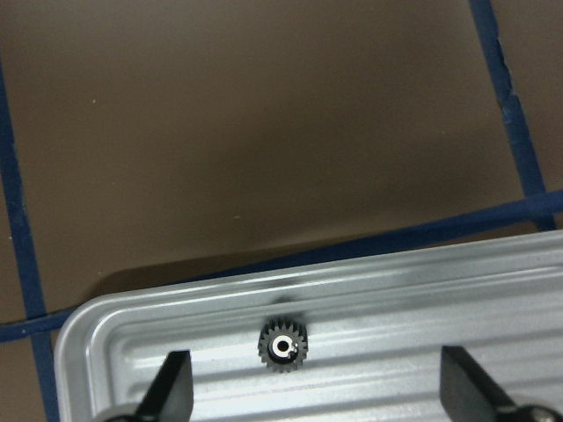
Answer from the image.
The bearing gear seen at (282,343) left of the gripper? yes
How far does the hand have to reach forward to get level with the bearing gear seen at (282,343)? about 23 millimeters
